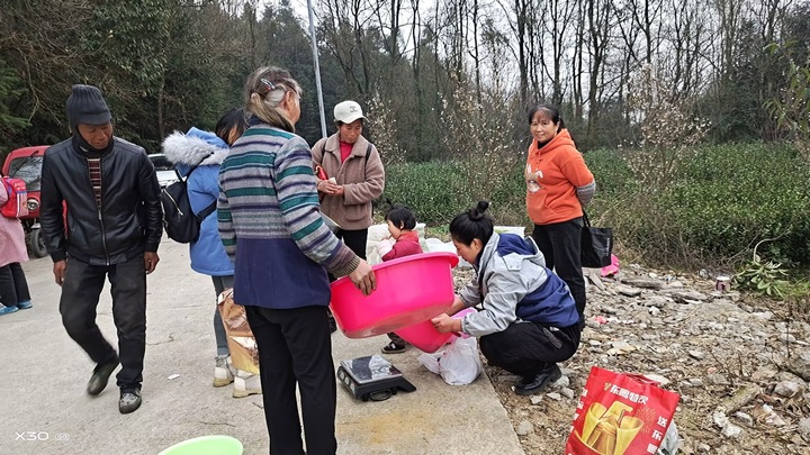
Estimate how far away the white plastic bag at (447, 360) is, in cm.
314.3
